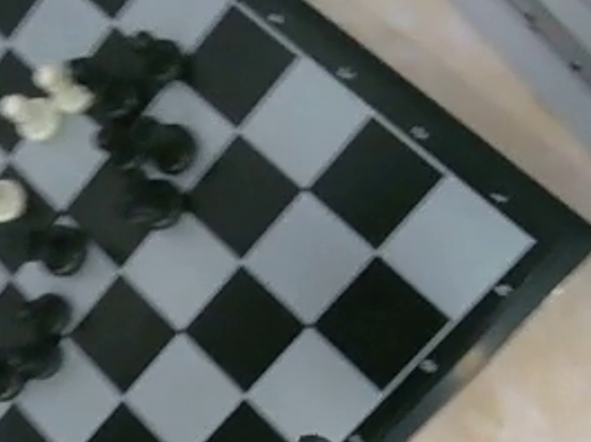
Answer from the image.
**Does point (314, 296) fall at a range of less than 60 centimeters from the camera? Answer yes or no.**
Yes

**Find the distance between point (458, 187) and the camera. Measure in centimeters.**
27.9 centimeters

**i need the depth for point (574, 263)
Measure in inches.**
10.6 inches

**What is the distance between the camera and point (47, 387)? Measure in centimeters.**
30.2 centimeters

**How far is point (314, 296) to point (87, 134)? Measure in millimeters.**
102 millimeters

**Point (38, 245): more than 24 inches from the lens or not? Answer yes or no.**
No

